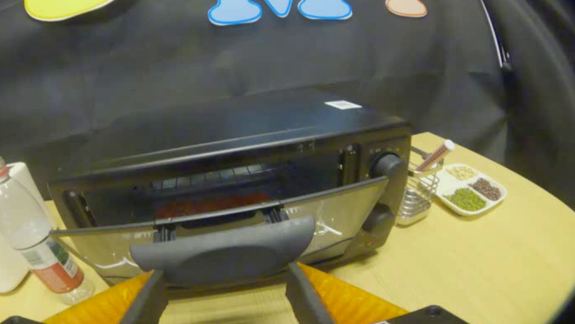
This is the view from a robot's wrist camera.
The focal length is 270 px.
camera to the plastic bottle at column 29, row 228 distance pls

It's 0.175 meters away.

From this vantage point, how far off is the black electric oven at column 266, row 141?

The depth is 0.211 meters.

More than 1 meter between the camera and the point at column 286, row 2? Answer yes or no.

No.

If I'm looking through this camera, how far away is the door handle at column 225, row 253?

0.131 meters or so.

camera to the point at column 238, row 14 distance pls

Around 0.475 meters.

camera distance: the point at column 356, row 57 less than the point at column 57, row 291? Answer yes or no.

No.

